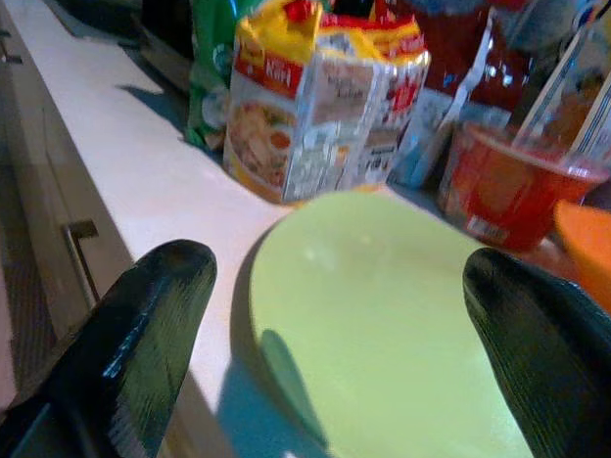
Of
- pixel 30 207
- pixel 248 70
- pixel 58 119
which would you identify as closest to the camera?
pixel 248 70

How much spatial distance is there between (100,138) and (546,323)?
34.0 cm

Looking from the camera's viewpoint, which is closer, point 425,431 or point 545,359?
point 545,359

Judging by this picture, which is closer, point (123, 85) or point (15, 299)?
point (123, 85)

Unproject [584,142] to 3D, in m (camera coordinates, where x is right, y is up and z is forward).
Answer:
(0.265, 0.083, 0.377)

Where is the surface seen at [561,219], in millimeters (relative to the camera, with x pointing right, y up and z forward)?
(179, 7, 277)

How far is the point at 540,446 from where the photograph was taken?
72 mm

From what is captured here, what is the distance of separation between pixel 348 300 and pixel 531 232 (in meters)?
0.207

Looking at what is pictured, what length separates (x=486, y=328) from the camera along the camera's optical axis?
0.091 m

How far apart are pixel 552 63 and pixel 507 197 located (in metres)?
0.163

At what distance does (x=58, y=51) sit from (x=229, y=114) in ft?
1.081

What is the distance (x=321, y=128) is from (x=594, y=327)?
0.757 ft

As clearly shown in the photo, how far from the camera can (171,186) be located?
288mm

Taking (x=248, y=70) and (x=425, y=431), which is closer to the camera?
(x=425, y=431)

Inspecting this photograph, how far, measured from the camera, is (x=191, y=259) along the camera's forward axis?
9.0cm

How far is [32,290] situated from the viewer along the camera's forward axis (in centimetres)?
104.2

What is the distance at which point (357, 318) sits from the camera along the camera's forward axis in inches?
8.30

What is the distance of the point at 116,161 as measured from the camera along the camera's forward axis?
298 mm

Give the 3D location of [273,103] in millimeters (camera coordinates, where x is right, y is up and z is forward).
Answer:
(-21, 85, 269)

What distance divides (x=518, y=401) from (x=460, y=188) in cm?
29.4

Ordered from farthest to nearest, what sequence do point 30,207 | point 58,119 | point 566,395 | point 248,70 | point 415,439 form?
point 30,207 > point 58,119 > point 248,70 > point 415,439 > point 566,395

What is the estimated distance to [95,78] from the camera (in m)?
0.439

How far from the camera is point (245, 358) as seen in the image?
0.175 meters
